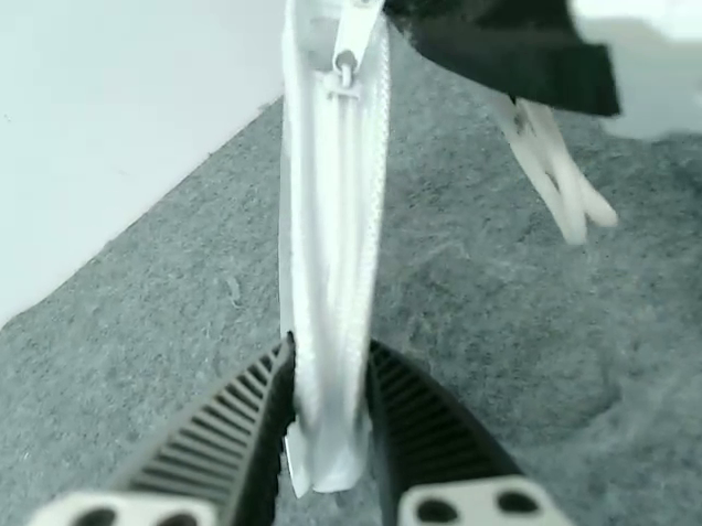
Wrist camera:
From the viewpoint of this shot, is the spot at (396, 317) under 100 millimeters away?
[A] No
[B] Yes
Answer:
[A] No
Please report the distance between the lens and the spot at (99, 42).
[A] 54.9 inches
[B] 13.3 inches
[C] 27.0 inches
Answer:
[B] 13.3 inches
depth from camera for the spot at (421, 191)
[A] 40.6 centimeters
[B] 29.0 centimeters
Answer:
[B] 29.0 centimeters
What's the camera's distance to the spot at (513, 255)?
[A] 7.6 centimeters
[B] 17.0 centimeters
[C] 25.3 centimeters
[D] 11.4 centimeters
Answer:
[C] 25.3 centimeters
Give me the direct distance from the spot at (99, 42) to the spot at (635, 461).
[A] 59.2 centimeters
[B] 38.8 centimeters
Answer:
[B] 38.8 centimeters
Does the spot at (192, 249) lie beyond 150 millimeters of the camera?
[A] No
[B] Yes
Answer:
[B] Yes
